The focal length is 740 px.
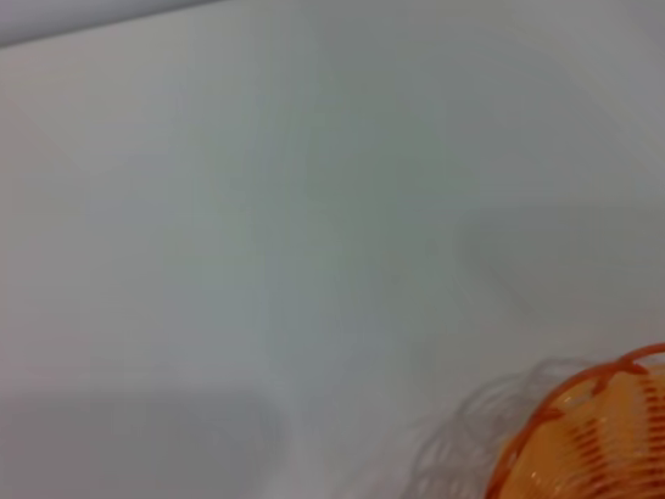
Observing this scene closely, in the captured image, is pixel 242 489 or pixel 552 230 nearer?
pixel 242 489

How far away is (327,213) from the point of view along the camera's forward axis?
0.297 m

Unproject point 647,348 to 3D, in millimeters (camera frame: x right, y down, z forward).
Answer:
(121, 38, 292)

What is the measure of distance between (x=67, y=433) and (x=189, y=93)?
0.149 m

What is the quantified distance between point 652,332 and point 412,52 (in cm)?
16.1

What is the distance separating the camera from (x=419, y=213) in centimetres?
30.4

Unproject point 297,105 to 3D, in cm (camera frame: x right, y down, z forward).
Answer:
(-1.5, -6.3, 32.1)

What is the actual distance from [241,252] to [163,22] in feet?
0.399

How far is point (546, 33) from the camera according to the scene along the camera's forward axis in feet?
1.200

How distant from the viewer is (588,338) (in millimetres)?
289

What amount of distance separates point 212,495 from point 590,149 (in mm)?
219

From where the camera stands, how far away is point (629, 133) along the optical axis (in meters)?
0.342

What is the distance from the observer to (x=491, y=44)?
1.172 ft

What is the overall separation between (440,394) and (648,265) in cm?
11.0

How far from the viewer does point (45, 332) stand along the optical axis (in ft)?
0.839

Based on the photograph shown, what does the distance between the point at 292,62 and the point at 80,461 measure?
0.190m

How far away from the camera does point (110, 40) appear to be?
12.69 inches

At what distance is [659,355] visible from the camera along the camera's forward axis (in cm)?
29.2

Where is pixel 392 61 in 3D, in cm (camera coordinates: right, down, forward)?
(2.8, -8.7, 34.2)

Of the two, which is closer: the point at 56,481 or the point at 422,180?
the point at 56,481
